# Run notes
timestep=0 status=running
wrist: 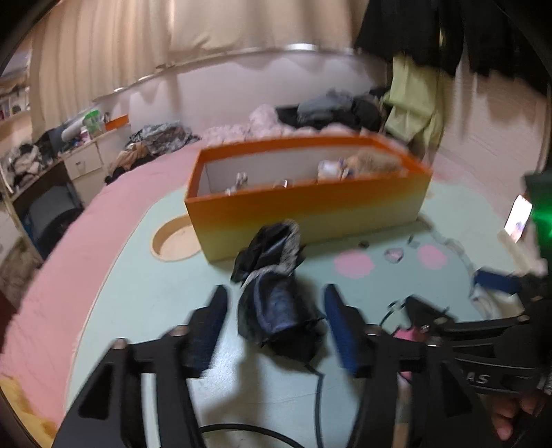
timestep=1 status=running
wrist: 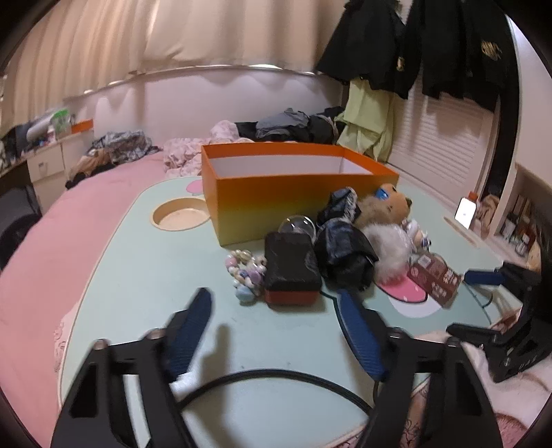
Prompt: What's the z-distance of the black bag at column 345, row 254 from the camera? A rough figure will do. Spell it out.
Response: One hundred forty-five millimetres.

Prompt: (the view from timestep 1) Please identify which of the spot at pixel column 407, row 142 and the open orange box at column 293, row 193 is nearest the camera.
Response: The open orange box at column 293, row 193.

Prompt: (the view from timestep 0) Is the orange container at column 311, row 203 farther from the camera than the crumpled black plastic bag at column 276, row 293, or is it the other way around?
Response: The orange container.

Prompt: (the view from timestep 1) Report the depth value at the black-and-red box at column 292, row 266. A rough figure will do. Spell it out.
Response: One hundred forty-one millimetres.

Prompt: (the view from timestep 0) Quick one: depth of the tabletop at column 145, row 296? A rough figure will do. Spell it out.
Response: One hundred fifty-nine millimetres.

